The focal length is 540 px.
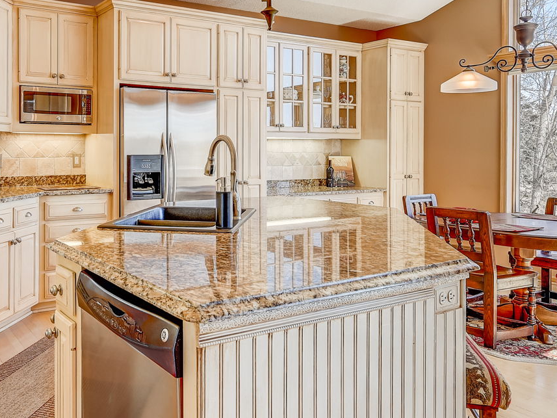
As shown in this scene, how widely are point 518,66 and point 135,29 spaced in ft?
9.27

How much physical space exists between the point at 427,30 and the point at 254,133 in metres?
2.56

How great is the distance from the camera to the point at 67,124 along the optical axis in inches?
157

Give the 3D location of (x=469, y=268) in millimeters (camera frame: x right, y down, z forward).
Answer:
(483, 150, 1621)

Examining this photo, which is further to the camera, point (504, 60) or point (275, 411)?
point (504, 60)

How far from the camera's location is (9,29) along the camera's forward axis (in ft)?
11.6

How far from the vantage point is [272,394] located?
4.10 ft

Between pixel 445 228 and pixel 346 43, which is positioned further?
pixel 346 43

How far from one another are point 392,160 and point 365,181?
40 cm

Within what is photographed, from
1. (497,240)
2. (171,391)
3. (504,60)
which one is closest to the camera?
(171,391)

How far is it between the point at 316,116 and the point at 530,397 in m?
3.46

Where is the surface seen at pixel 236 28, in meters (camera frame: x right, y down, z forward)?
(-0.41, -1.64, 4.76)

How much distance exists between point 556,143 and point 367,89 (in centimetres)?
178

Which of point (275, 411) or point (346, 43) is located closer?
point (275, 411)

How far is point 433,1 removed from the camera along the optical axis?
5.89 metres

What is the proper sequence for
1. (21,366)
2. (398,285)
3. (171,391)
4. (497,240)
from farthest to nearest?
(497,240) > (21,366) > (398,285) > (171,391)

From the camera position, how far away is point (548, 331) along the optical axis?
417cm

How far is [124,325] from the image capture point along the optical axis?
128cm

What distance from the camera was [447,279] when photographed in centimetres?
161

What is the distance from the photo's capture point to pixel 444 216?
386 cm

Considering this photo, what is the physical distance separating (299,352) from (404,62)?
535cm

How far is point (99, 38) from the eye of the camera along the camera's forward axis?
4.10m

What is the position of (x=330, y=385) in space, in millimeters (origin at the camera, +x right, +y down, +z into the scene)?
(99, 407, 1352)
